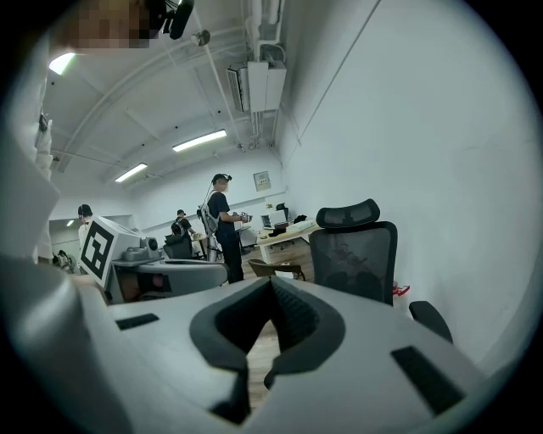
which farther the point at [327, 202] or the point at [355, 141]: the point at [327, 202]
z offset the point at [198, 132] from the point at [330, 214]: 1.68 metres
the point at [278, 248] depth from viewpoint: 2.97 metres
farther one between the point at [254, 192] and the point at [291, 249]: the point at [254, 192]
